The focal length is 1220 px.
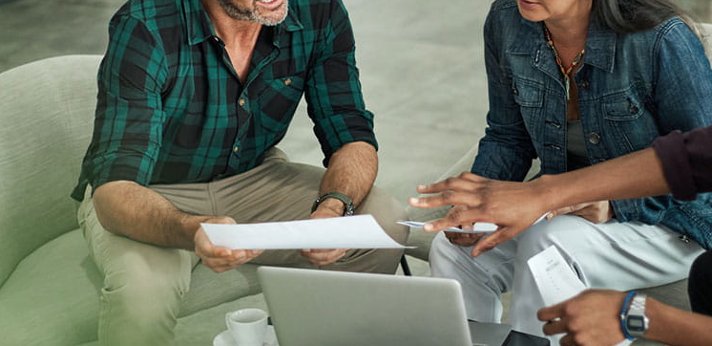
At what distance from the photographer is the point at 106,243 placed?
231 centimetres

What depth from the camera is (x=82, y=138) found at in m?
2.63

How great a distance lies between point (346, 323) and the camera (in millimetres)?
1828

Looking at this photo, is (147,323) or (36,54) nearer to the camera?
(147,323)

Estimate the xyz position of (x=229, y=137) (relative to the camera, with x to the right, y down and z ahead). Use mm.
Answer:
(-261, -74, 2533)

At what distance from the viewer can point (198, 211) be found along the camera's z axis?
2543mm

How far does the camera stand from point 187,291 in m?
2.33

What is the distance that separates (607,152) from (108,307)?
3.18 ft

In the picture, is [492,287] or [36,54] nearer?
[492,287]

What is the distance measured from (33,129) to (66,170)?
0.37ft

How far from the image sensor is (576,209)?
2.22m

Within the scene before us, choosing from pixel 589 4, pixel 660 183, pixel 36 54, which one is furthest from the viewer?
pixel 36 54

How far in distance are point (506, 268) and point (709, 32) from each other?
685mm

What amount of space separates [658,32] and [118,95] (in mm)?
1029

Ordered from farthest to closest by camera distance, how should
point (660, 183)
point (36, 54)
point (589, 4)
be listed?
point (36, 54), point (589, 4), point (660, 183)

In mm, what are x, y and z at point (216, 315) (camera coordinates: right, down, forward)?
(-360, 367, 3181)

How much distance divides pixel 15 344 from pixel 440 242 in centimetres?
81

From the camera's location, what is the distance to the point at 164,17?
2449mm

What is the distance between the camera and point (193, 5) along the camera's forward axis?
8.08 ft

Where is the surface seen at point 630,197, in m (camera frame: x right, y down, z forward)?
(0.45, 0.04, 2.00)

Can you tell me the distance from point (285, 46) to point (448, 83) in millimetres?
2231

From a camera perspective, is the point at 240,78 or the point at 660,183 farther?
the point at 240,78

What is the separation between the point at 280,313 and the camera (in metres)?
1.87
